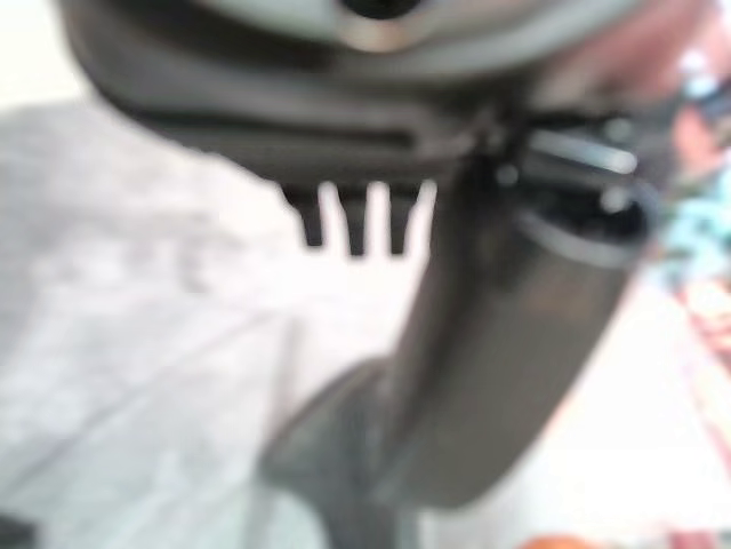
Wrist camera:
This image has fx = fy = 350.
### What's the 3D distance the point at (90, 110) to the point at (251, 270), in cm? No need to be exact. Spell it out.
thirty-nine centimetres

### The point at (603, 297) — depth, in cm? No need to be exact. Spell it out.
five centimetres

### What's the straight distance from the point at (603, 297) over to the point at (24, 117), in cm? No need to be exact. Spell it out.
eighty-two centimetres

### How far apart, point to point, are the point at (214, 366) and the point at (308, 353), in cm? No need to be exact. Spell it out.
seventeen centimetres

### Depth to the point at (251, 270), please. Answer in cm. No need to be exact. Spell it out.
sixty-eight centimetres

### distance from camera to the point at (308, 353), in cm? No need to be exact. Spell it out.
sixty-seven centimetres

